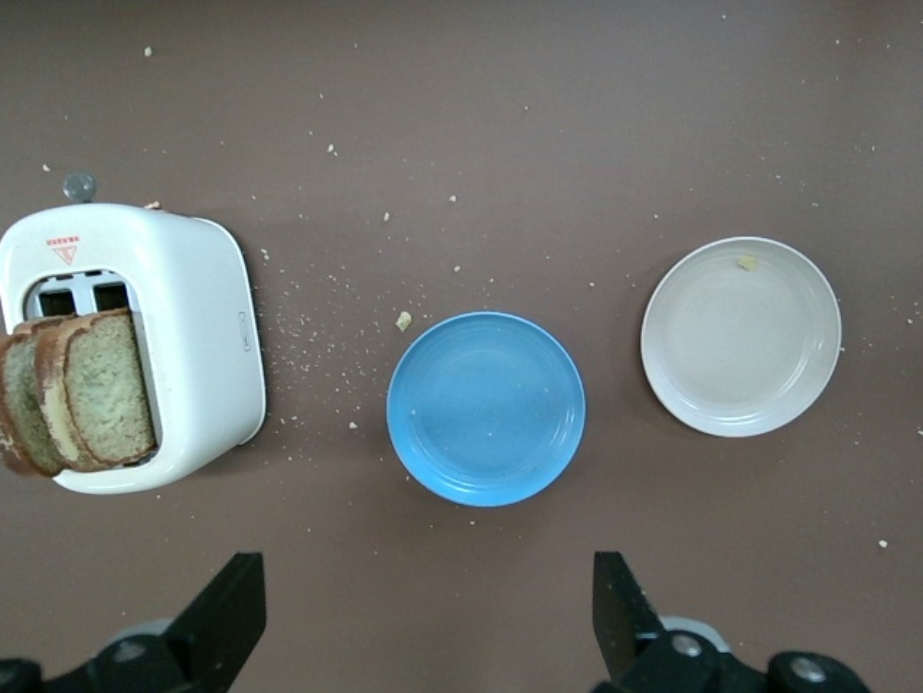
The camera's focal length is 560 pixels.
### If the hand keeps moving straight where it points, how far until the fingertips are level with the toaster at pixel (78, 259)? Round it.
10 in along the approach axis.

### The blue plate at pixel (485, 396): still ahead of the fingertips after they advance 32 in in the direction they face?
No

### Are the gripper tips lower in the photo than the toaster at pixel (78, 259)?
Yes.

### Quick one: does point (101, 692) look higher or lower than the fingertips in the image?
Point (101, 692) is lower in the image.

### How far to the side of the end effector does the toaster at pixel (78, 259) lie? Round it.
That's 11 in left.

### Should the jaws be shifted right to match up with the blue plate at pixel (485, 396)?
Yes

